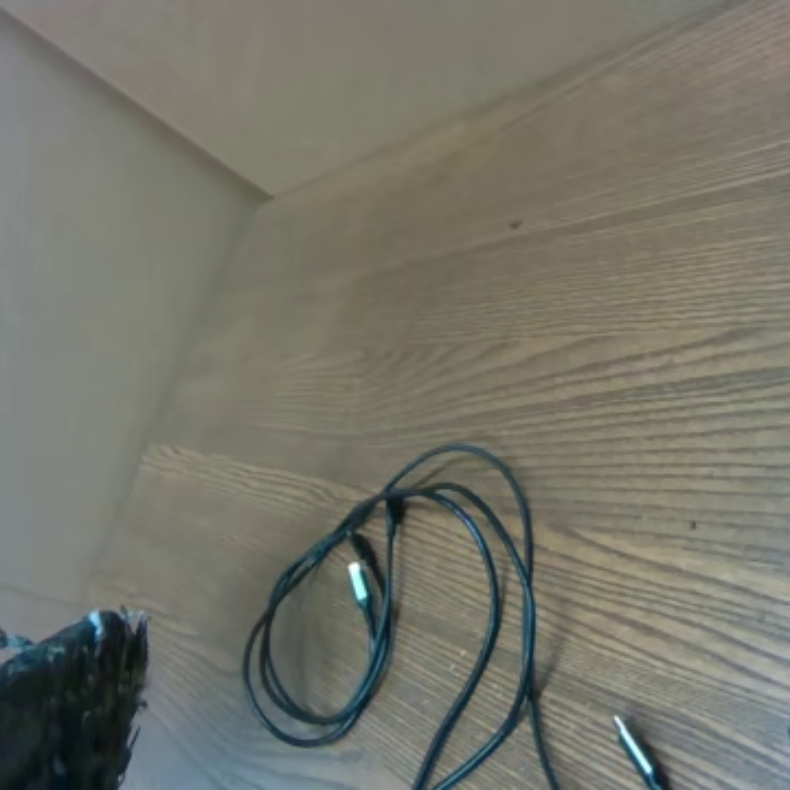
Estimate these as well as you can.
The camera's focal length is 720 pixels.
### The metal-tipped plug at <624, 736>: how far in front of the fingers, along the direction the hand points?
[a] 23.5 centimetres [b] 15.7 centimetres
b

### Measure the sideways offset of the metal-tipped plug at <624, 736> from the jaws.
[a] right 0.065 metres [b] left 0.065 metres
a

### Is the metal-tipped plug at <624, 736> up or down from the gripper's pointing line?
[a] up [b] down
b

